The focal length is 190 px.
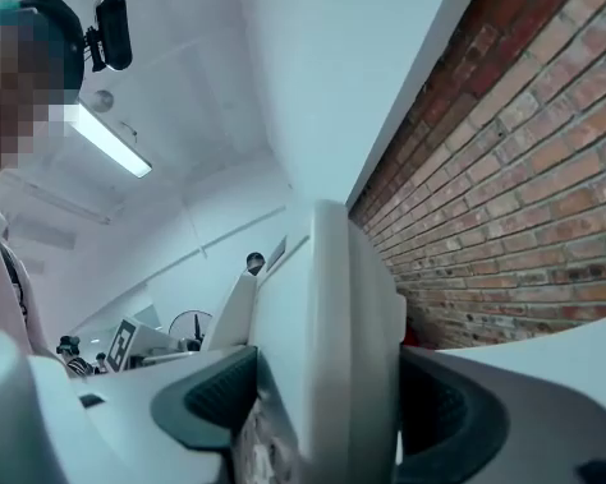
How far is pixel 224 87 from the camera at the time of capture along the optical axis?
62.85 inches

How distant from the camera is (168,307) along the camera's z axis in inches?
87.54

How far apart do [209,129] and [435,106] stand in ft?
7.738

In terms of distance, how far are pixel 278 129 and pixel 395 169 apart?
143.6 cm

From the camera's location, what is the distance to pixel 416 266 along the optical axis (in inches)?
36.29

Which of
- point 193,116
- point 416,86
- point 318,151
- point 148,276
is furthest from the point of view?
point 148,276

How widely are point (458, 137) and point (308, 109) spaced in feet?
2.637

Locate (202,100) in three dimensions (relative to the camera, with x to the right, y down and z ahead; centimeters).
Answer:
(-104.7, -145.4, 164.5)

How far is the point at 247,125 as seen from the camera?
220.4 centimetres

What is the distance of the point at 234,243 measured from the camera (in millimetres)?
2403

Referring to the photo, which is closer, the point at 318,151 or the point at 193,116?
the point at 318,151

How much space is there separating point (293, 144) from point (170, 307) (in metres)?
2.445

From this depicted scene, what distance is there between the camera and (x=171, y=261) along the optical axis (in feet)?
7.710

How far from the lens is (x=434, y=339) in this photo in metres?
0.987

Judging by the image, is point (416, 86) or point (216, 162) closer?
point (416, 86)

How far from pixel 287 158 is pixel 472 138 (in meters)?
1.876

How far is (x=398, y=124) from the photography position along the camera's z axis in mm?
559

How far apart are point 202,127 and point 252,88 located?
707 mm

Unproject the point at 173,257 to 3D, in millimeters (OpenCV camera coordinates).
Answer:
(-1749, 187, 2362)

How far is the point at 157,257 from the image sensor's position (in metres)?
2.363

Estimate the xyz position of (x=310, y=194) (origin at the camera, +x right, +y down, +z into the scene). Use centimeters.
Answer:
(6.3, -45.2, 181.3)

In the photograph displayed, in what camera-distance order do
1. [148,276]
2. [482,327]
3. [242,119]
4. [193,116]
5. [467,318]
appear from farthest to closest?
[148,276], [242,119], [193,116], [467,318], [482,327]
